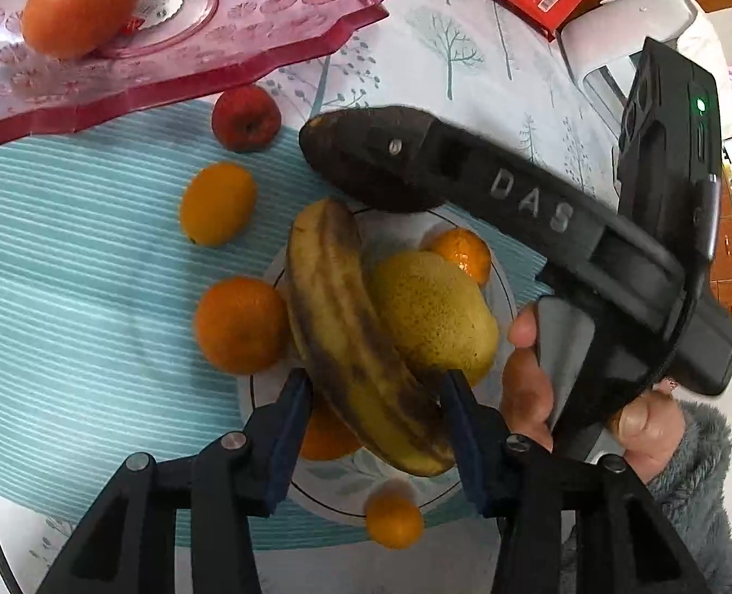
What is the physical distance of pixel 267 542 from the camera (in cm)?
14.2

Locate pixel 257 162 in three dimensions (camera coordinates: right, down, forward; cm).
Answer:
(-5.5, -6.7, 15.4)

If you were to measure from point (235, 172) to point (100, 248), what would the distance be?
7.3cm

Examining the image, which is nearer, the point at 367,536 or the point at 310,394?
the point at 310,394

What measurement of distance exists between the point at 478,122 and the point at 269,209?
0.19 m

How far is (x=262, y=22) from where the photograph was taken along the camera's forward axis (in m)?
0.13

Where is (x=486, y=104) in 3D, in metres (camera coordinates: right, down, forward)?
(0.106, -0.171, 0.250)

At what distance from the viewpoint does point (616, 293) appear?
6.6 cm

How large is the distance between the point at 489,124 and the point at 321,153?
0.18 meters

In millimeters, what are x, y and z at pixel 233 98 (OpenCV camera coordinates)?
(-58, -87, 121)

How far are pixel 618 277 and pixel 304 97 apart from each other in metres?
0.18

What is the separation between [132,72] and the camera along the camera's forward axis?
0.11m

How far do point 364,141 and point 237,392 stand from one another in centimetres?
12.4

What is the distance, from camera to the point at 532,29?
1.130 feet

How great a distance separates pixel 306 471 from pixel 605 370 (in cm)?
14.6

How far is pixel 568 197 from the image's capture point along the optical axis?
0.07 metres

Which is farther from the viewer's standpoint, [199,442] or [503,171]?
[199,442]

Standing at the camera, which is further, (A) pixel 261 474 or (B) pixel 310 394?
(B) pixel 310 394

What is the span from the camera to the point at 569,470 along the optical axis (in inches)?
2.58

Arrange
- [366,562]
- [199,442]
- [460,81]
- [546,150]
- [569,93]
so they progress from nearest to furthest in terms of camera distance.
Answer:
[199,442]
[366,562]
[460,81]
[546,150]
[569,93]

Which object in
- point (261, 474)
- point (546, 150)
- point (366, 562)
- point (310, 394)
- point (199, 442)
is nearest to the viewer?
point (261, 474)

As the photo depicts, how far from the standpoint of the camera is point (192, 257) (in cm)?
13.8

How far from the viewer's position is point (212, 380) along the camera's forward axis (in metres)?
0.14
